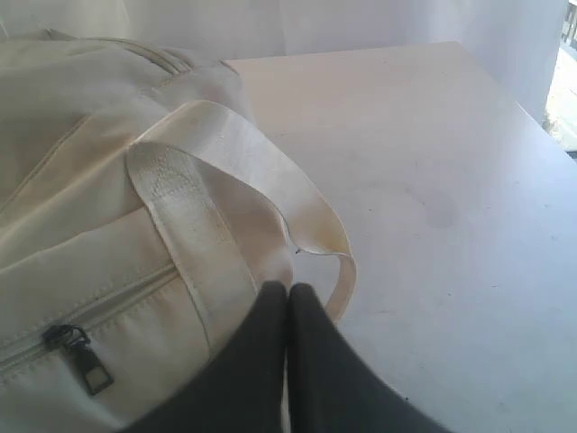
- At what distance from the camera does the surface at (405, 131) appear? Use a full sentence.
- Along the camera's viewing axis, the surface at (405, 131) is 475 millimeters out.
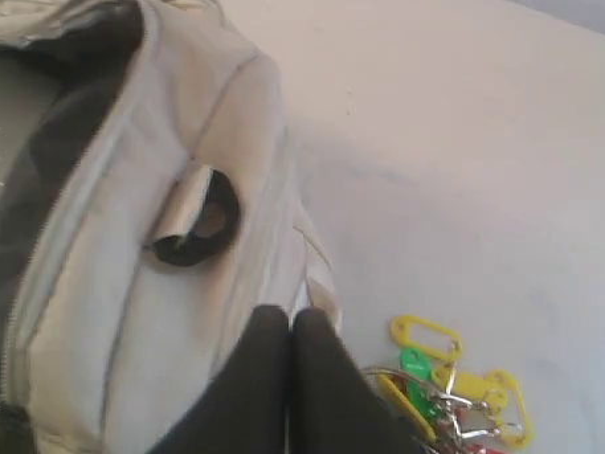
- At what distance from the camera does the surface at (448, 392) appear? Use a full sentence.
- Along the camera's viewing axis, the surface at (448, 392) is 412 millimeters out.
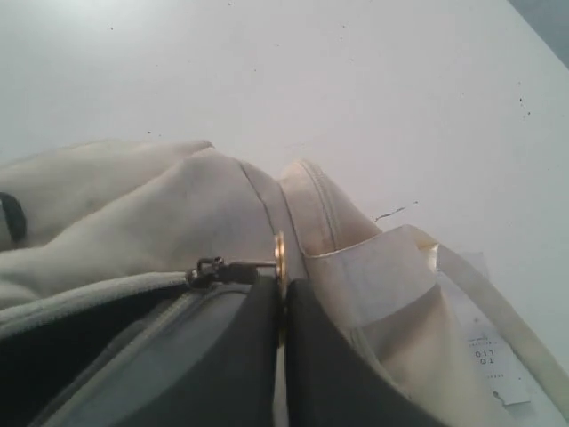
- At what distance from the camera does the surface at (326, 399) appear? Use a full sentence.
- Along the camera's viewing axis, the surface at (326, 399) is 66 millimeters out.
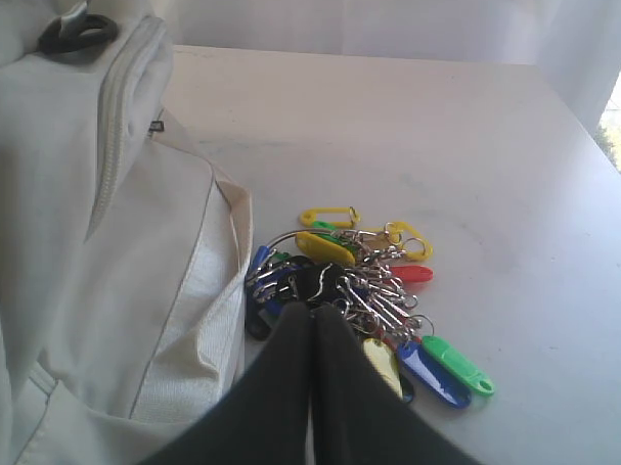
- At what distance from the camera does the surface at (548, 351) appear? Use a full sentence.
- Along the camera's viewing axis, the surface at (548, 351) is 307 millimeters out.
